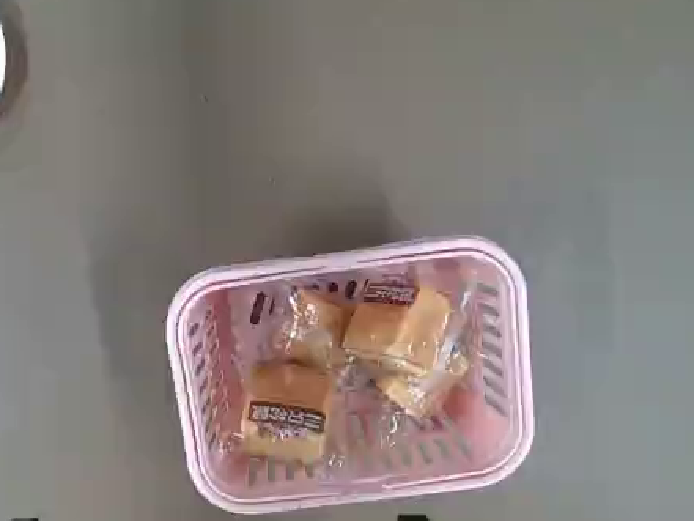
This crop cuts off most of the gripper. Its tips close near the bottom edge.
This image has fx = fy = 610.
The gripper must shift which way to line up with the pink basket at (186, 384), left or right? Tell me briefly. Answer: That's left.
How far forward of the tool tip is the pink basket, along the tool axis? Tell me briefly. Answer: Approx. 12.4 in.
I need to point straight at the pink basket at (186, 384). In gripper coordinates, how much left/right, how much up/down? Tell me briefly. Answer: Move the gripper 1.9 in left and 1.7 in down.
